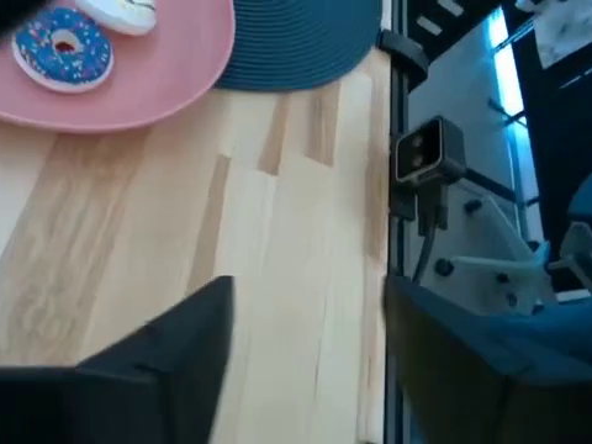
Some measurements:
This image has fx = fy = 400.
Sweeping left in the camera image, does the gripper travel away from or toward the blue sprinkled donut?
toward
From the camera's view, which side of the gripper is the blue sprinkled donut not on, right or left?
right
